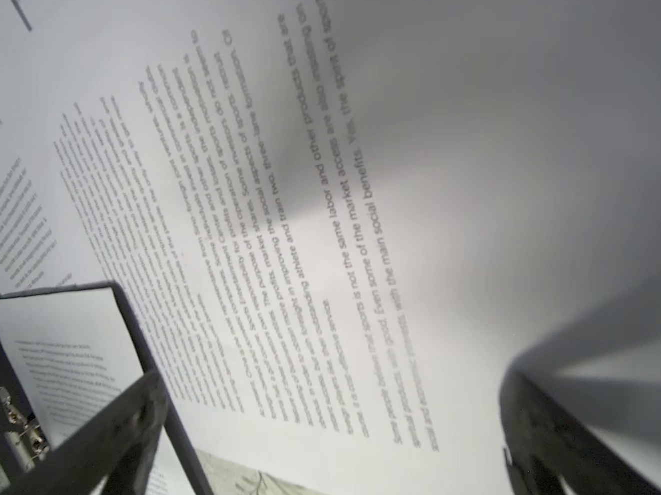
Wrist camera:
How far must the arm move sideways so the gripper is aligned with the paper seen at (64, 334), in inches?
left 6.9 inches
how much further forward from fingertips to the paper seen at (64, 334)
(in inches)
3.9 inches
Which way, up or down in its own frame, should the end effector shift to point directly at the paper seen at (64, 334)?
down
